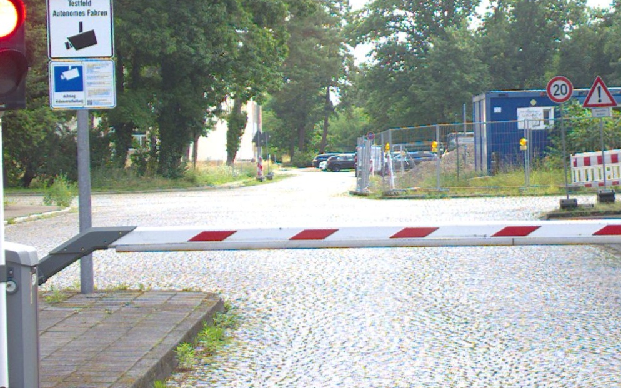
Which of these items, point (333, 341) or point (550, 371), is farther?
point (333, 341)

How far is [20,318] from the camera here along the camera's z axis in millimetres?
10237

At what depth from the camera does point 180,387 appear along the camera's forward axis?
1270 centimetres

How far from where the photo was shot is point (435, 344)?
16.5m

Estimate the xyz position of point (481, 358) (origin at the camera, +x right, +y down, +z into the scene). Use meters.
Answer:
(1.22, 1.17, 15.34)

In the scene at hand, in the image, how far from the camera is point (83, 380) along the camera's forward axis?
12439mm

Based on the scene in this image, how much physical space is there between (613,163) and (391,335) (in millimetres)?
41152

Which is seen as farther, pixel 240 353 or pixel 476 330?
pixel 476 330

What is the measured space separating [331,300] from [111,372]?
26.6 feet

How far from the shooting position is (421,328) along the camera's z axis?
1809 centimetres

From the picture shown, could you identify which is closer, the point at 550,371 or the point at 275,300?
the point at 550,371

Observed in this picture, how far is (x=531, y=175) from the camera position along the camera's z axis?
201 ft

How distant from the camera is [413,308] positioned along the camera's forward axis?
20.1 m

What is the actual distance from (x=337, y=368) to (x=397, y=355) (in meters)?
1.16

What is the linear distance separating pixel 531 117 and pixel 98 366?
52.6m

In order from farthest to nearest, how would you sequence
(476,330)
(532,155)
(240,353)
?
(532,155) → (476,330) → (240,353)

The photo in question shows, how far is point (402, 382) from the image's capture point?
13638 mm

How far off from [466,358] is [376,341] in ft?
5.08

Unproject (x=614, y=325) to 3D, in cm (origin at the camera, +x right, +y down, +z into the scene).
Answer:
(264, 114, 1854)

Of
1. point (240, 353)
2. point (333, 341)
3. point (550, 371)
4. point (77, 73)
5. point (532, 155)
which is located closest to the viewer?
point (550, 371)

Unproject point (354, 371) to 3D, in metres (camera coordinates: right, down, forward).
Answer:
(0.30, 1.19, 14.45)

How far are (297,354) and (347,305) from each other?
189 inches

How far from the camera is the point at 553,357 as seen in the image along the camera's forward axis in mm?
15404
